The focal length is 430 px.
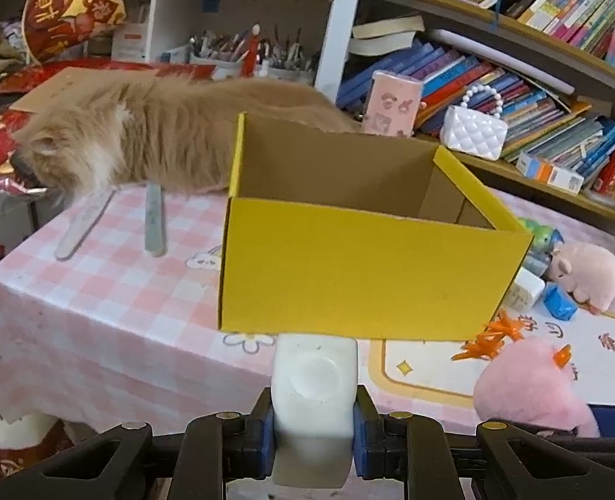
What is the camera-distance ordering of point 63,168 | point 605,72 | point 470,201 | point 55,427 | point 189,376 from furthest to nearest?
point 55,427
point 605,72
point 63,168
point 470,201
point 189,376

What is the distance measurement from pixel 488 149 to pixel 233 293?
65.7 cm

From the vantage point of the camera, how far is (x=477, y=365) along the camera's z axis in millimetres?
346

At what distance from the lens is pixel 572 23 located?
0.654 metres

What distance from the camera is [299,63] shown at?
0.916 meters

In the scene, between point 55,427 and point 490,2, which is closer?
point 490,2

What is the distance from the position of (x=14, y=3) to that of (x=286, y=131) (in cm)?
107.4

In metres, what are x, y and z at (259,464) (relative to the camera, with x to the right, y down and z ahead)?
(-0.012, 0.050, 0.092)

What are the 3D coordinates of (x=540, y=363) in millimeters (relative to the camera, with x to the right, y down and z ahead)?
(105, 49, 169)

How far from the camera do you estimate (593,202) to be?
2.509ft

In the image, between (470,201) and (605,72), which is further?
(605,72)

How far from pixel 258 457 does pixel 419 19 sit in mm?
831

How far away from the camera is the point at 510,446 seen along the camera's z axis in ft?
0.267

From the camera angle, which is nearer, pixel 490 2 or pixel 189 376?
pixel 189 376

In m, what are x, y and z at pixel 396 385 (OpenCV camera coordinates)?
(0.068, 0.103, 0.313)

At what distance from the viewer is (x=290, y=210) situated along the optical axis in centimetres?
26.9

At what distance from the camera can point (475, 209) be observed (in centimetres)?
40.1

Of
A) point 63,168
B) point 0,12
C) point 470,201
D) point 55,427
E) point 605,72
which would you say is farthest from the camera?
point 0,12

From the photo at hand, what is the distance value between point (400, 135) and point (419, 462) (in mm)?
647

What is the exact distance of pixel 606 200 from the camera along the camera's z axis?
0.781 metres

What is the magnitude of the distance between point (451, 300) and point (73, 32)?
0.898 m

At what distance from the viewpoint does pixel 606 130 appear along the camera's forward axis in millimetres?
749

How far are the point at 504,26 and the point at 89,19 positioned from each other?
0.820 m
